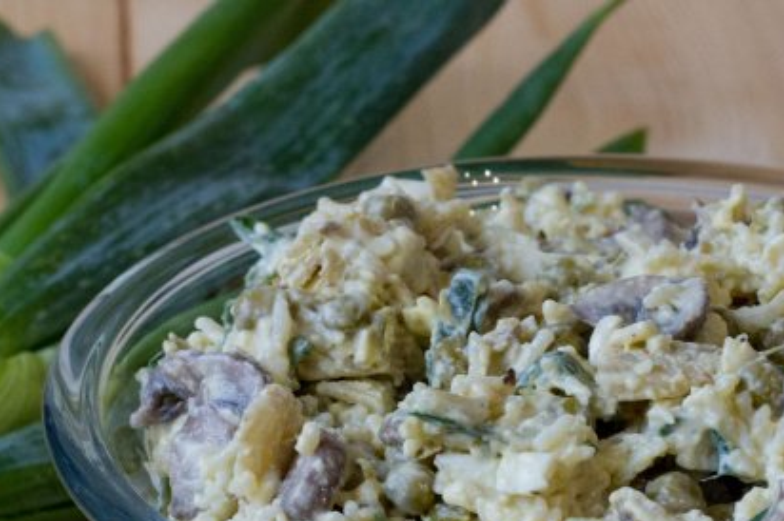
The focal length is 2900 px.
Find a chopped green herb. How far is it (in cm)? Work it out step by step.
Pixel: (465, 297)
Edge pixels: (459, 331), (469, 269)
Size in pixels = sqrt((469 - 459)**2 + (331 - 269)**2) = 63 px
True size ~ 1.4 cm
Depth = focal length * true size / size in pixels = 2900 * 1.4 / 63 = 64.4 cm
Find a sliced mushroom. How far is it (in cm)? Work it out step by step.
Pixel: (198, 411)
Edge pixels: (170, 512), (212, 352)
Size in pixels = sqrt((212 - 170)**2 + (512 - 352)**2) = 165 px
True size ~ 3.6 cm
Depth = focal length * true size / size in pixels = 2900 * 3.6 / 165 = 63.3 cm
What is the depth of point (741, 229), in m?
0.667
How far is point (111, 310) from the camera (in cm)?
70.4
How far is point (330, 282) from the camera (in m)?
0.648
